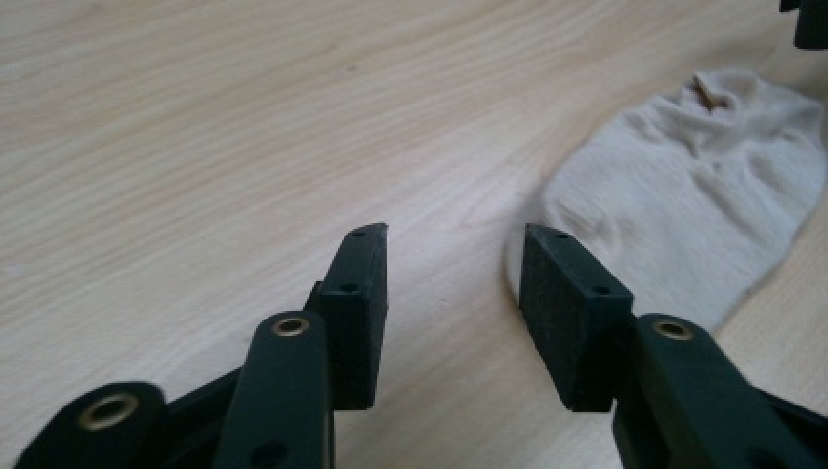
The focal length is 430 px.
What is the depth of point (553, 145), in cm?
20.0
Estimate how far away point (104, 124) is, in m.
0.185
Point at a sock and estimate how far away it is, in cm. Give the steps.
Pixel: (694, 196)
Edges: (600, 132), (754, 282)
Apparent span = √((754 − 600)² + (282 − 132)²) = 215 px
Real span ≈ 8.7 cm
Distance from the camera = focal length × real span ÷ apparent span = 430 × 8.7 ÷ 215 = 17.4 cm
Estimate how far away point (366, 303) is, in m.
0.074
